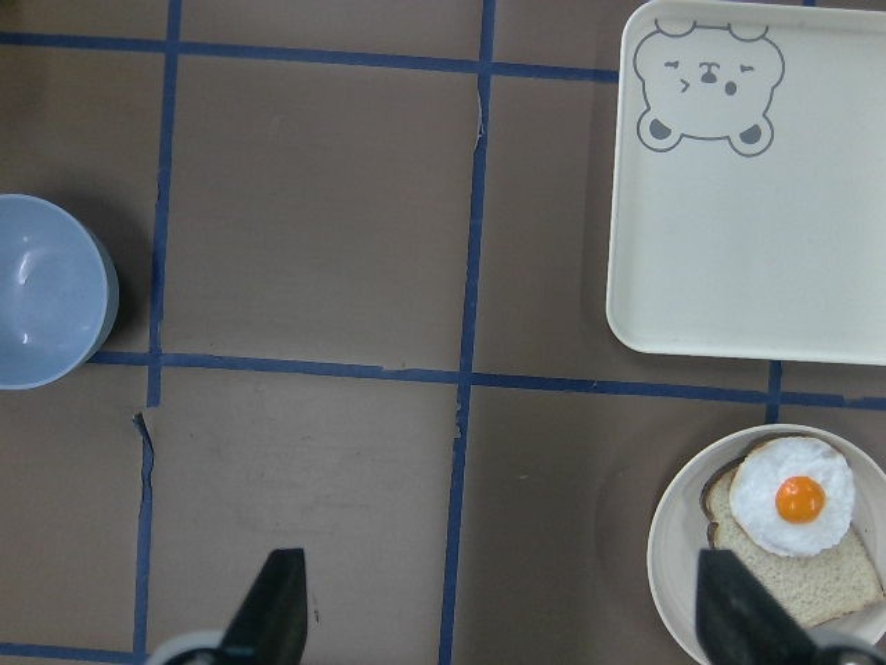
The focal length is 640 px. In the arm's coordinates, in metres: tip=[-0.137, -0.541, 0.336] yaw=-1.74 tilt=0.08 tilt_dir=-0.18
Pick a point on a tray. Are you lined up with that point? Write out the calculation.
Tray: pixel (749, 236)
Going straight down, the gripper lands at: (463, 398)
Error right in the image ≈ 0.223 m
Error up in the image ≈ 0.123 m
Image right, in the arm's axes = (cos(yaw), sin(yaw)) = (cos(-1.74), sin(-1.74)) = (-0.168, -0.986)
Image up, in the arm's axes = (-sin(yaw), cos(yaw)) = (0.986, -0.168)
Move = error right × image right + error up × image up = 0.223 × (-0.168, -0.986) + 0.123 × (0.986, -0.168) = (0.084, -0.241) m
New position = tip + move = (-0.137, -0.541) + (0.084, -0.241) = (-0.053, -0.782) m
Length of the move = √(0.084² + (-0.241)²) = 0.255 m
Lined up (within 0.02 m)? 0.255 ≥ 0.02, so no
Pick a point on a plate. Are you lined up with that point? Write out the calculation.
Plate: pixel (679, 532)
Going straight down, the gripper lands at: (463, 398)
Error right in the image ≈ 0.166 m
Error up in the image ≈ -0.106 m
Image right, in the arm's axes = (cos(yaw), sin(yaw)) = (cos(-1.74), sin(-1.74)) = (-0.168, -0.986)
Image up, in the arm's axes = (-sin(yaw), cos(yaw)) = (0.986, -0.168)
Move = error right × image right + error up × image up = 0.166 × (-0.168, -0.986) + (-0.106) × (0.986, -0.168) = (-0.132, -0.146) m
New position = tip + move = (-0.137, -0.541) + (-0.132, -0.146) = (-0.269, -0.687) m
Length of the move = √((-0.132)² + (-0.146)²) = 0.197 m
Lined up (within 0.02 m)? 0.197 ≥ 0.02, so no
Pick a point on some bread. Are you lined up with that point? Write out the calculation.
Bread: pixel (835, 582)
Going straight down, the gripper lands at: (463, 398)
Error right in the image ≈ 0.279 m
Error up in the image ≈ -0.140 m
Image right, in the arm's axes = (cos(yaw), sin(yaw)) = (cos(-1.74), sin(-1.74)) = (-0.168, -0.986)
Image up, in the arm's axes = (-sin(yaw), cos(yaw)) = (0.986, -0.168)
Move = error right × image right + error up × image up = 0.279 × (-0.168, -0.986) + (-0.140) × (0.986, -0.168) = (-0.185, -0.252) m
New position = tip + move = (-0.137, -0.541) + (-0.185, -0.252) = (-0.322, -0.793) m
Length of the move = √((-0.185)² + (-0.252)²) = 0.313 m
Lined up (within 0.02 m)? 0.313 ≥ 0.02, so no
